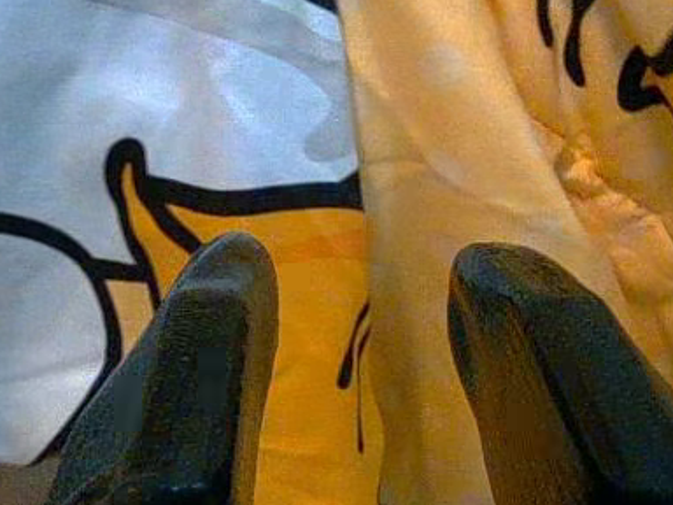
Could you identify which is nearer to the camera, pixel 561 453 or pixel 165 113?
pixel 561 453

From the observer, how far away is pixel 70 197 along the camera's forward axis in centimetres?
18.0

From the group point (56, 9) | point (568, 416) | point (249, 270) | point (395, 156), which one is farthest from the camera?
point (395, 156)

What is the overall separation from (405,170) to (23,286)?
10.9cm

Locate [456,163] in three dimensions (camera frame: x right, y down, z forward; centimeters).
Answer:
(3.2, -2.4, 18.9)

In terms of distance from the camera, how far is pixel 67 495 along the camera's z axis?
0.062m

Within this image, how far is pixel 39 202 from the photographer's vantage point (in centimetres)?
17.9

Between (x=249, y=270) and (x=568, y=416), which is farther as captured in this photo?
(x=249, y=270)

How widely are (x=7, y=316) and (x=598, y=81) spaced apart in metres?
0.174

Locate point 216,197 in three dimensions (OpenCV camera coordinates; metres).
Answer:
(-0.031, -0.014, 0.181)

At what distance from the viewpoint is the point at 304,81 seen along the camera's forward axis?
0.560 ft

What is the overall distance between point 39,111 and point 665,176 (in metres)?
0.168

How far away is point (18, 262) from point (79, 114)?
0.150 ft

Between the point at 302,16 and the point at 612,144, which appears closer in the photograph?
the point at 302,16

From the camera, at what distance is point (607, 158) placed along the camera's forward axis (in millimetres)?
208

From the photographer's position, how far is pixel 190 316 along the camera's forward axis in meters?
0.074

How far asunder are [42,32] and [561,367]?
138 mm

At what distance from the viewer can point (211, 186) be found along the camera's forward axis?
180mm

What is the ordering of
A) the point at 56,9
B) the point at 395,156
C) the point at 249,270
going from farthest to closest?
the point at 395,156, the point at 56,9, the point at 249,270

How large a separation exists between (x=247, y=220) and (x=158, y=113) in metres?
0.035

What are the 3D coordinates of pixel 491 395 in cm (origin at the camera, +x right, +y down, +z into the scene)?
(1.9, 1.7, 9.0)

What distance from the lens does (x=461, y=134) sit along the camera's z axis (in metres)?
0.184

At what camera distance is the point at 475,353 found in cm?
9.6
